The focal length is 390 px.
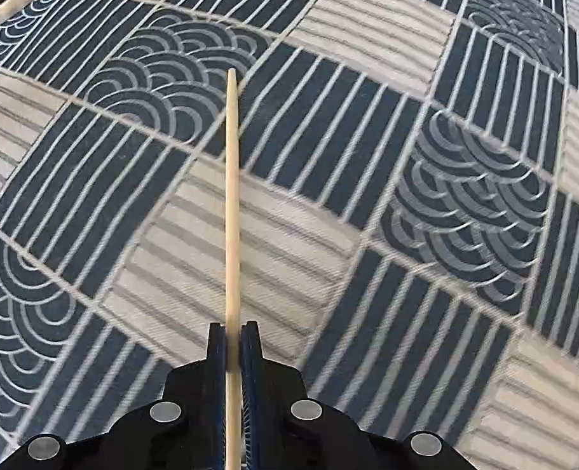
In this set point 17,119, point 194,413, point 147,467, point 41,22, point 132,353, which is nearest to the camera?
point 147,467

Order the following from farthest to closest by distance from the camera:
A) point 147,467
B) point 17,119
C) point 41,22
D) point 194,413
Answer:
point 41,22
point 17,119
point 194,413
point 147,467

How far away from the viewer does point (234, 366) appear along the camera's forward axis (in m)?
0.11

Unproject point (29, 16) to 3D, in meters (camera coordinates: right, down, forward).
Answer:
(-0.162, -0.146, 0.184)

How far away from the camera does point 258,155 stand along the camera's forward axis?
0.15m

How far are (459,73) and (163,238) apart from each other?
0.16 metres

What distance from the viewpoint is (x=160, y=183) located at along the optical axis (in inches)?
5.90

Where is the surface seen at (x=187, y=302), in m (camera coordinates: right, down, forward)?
(-0.036, 0.025, 0.137)

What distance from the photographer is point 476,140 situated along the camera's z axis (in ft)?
0.53

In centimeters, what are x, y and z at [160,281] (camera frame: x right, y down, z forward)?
(-4.7, 1.7, 13.9)

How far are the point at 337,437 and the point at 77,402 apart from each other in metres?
0.11

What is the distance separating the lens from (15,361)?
12.6 centimetres

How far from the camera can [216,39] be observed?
0.17 meters

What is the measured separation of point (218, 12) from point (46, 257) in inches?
5.83

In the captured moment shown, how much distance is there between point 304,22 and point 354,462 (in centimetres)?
18.7

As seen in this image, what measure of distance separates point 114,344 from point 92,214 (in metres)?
0.05

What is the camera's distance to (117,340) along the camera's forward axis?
13.2cm

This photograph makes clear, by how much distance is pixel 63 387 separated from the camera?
0.409ft

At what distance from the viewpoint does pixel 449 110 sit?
16.5cm

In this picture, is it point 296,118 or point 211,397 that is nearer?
point 211,397

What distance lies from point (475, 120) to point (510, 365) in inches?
4.24

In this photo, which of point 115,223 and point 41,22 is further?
point 41,22
